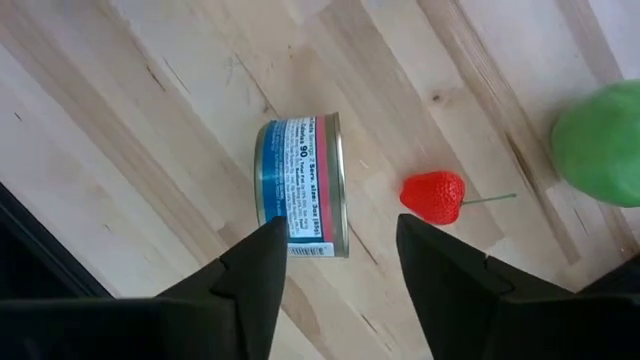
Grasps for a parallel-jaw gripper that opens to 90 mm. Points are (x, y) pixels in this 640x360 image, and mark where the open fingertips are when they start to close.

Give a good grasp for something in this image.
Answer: [[240, 190], [359, 180]]

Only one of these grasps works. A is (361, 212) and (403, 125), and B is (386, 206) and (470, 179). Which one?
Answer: B

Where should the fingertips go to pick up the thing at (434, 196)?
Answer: [[396, 152], [460, 228]]

